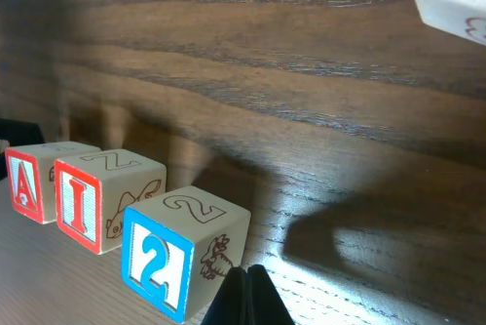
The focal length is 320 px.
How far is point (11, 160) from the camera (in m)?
0.138
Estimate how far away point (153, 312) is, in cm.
15.3
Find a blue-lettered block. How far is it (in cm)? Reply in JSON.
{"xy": [185, 227], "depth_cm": 9.1}
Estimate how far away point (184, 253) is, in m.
0.087
